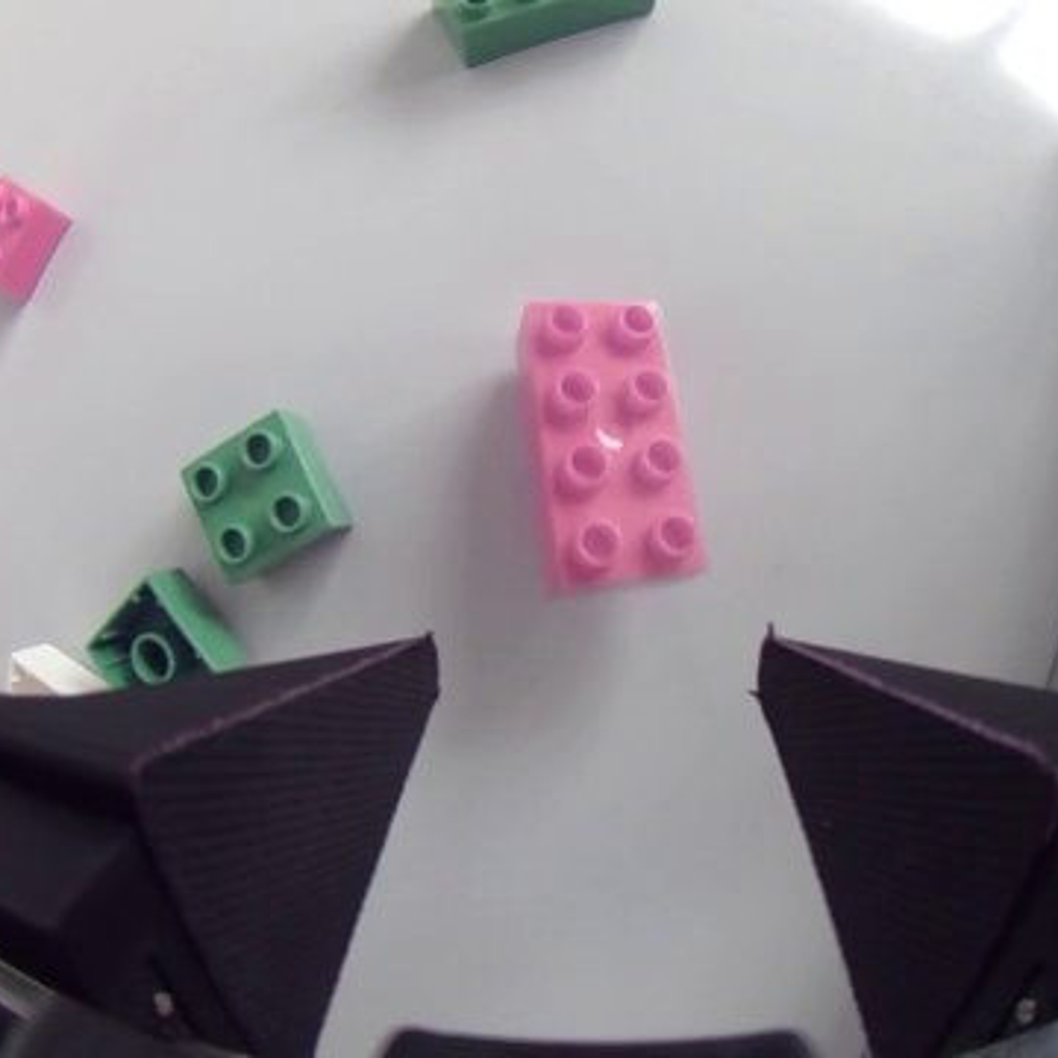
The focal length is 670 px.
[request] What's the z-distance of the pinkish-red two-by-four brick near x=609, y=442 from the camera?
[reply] Approximately 6 inches.
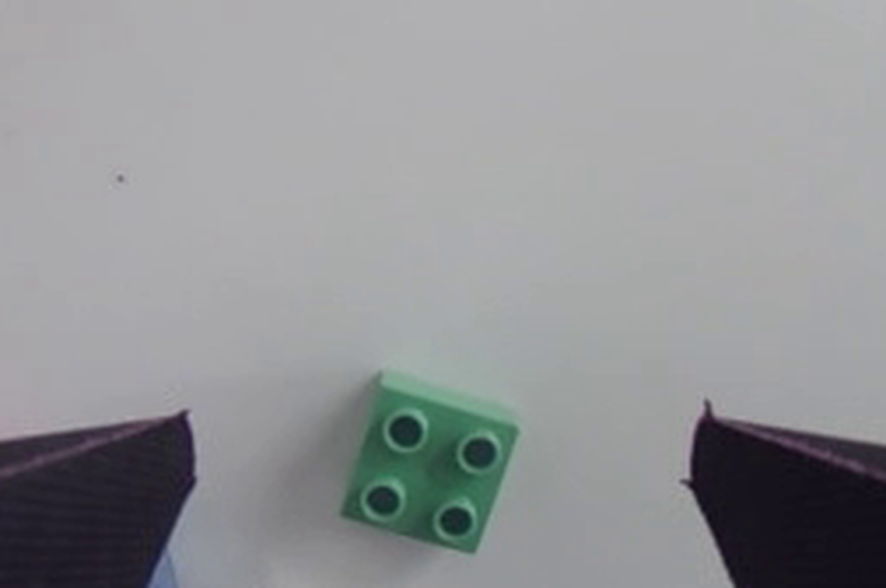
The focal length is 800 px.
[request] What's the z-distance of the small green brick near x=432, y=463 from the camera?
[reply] Approximately 6 inches.
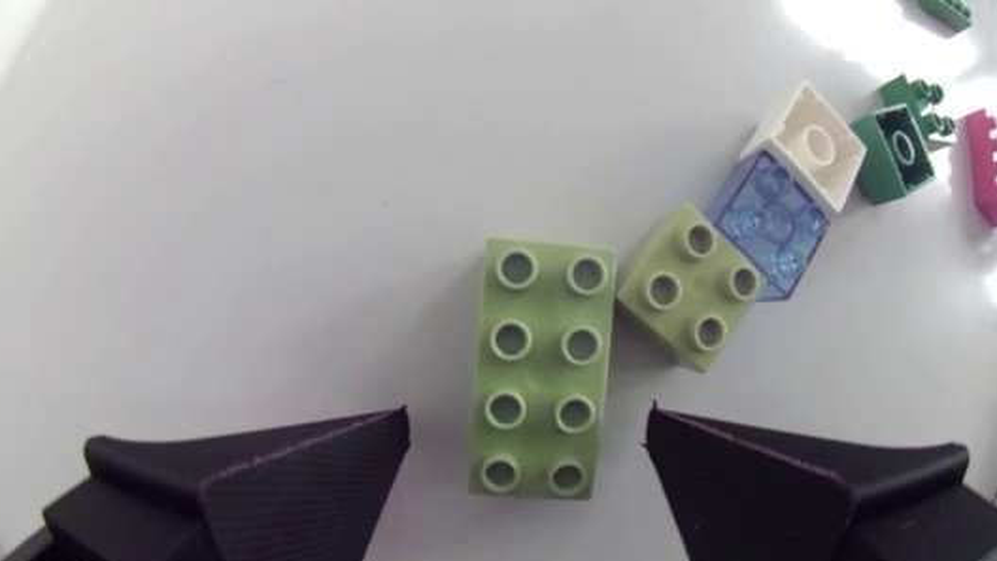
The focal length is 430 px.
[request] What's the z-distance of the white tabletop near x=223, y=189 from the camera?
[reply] Approximately 5 inches.
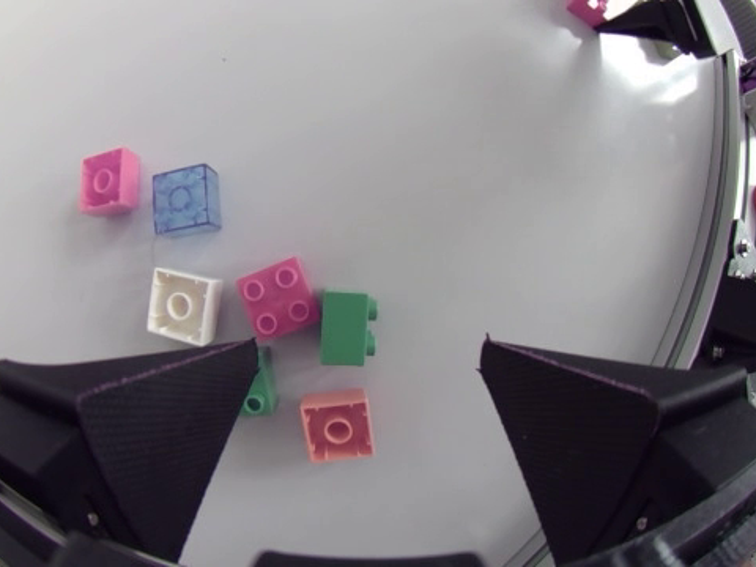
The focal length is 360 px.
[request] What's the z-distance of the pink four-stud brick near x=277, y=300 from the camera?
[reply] Approximately 6 inches.
